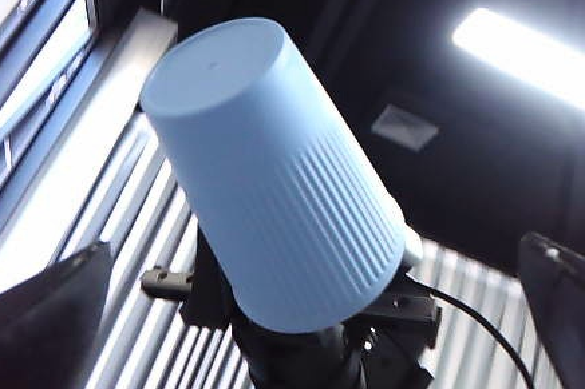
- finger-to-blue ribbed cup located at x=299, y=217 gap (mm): 88
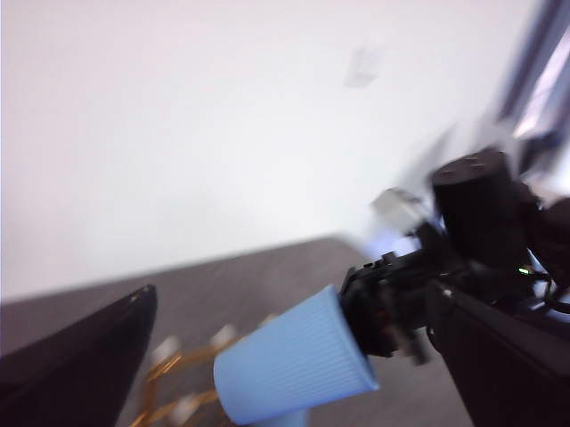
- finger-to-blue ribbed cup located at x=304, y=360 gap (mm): 194
